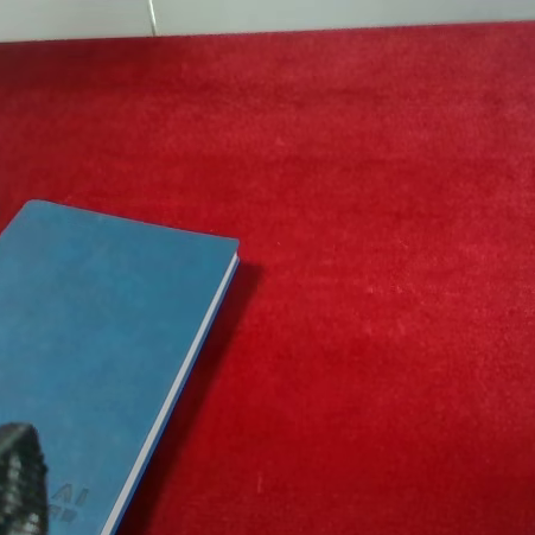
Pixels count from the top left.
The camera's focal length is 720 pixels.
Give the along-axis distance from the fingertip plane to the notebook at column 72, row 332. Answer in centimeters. 28.4
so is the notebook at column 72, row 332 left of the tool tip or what Yes.
